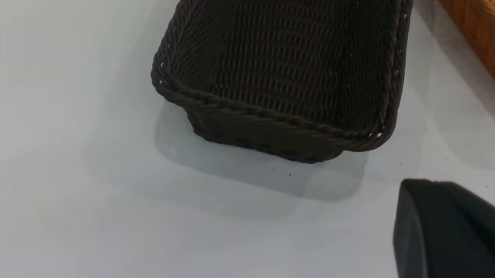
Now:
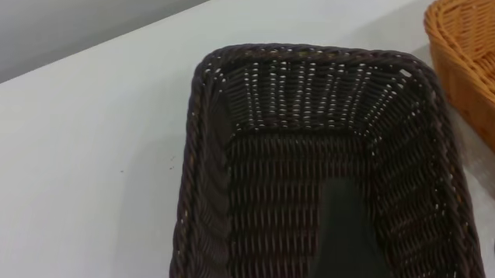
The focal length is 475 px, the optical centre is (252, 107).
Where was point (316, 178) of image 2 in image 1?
[308, 6]
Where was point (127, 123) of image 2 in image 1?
out of view
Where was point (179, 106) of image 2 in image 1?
out of view
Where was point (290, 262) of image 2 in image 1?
[272, 49]
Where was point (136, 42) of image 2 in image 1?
out of view
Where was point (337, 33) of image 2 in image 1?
out of view
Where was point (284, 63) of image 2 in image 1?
out of view
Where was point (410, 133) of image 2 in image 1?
out of view
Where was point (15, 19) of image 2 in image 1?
out of view
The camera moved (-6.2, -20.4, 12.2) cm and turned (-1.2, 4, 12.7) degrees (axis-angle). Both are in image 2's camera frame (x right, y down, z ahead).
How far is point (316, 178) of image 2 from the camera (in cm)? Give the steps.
Same point in image 1: (308, 6)
Lens distortion: small
With the camera's turn undone = (308, 6) rotated by (1.2, -4, -12.7) degrees = (250, -10)
Shift in y = -10 - 178 = -188 px
Pixels from centre = -10 - 107 = -117 px
Depth = (focal length · move down - pixels from centre · move ahead) / shift = (475 · (-20.4) - (-117) · 12.2) / (-188) = (-9690 - (-1427.4)) / (-188) = -8262.6 / (-188) = 44.0 cm
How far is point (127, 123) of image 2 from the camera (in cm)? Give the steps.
Same point in image 1: out of view, so can't triangulate
Depth by eye ≈ 48.8 cm
